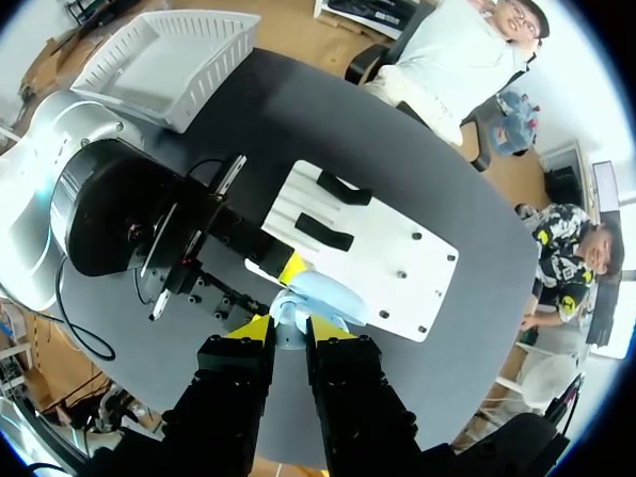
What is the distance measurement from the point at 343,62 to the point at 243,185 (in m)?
1.475

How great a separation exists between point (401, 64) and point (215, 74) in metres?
0.691

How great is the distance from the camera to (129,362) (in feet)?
0.749

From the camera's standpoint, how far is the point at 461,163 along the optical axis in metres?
0.352

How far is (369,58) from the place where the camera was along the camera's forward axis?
547 mm

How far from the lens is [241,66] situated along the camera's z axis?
290 mm

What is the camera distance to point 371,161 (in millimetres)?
316

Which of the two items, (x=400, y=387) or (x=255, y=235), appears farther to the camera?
(x=400, y=387)

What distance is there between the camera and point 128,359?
0.228m

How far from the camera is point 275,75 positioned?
0.983 feet

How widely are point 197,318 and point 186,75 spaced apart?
0.406 meters

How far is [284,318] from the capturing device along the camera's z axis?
0.356 feet

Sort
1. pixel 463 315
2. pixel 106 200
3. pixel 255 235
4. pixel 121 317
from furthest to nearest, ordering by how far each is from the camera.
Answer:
1. pixel 463 315
2. pixel 121 317
3. pixel 255 235
4. pixel 106 200

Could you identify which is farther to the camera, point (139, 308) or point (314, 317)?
point (139, 308)

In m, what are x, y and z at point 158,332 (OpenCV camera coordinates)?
(-0.226, 0.138, 0.245)

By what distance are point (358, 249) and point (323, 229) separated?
5.8 cm

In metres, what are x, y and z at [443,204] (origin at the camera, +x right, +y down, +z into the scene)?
(0.211, -0.056, 0.335)

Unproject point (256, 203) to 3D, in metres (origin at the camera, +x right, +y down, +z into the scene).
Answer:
(-0.079, -0.046, 0.283)

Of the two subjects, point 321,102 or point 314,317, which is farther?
point 321,102

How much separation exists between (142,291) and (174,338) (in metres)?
0.082

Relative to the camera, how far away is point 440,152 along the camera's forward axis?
343mm

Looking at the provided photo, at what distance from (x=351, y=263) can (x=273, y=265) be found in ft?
0.589

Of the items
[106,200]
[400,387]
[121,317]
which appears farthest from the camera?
[400,387]
